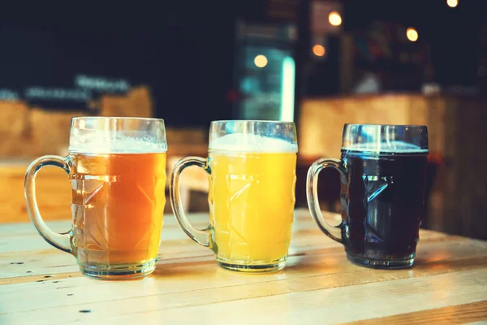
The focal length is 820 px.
pixel <238, 270> depth (from camera)	818 mm
the dark beer mug at <377, 192> depth (from camera)	834 mm
d(the dark beer mug at <377, 192>, the beer mug at <109, 195>)	269 mm
the glass handle at <33, 206> z distance from camera	794 mm
the yellow beer mug at <245, 193> distance to camera	806 mm
measured depth of the beer mug at <109, 195>	777 mm
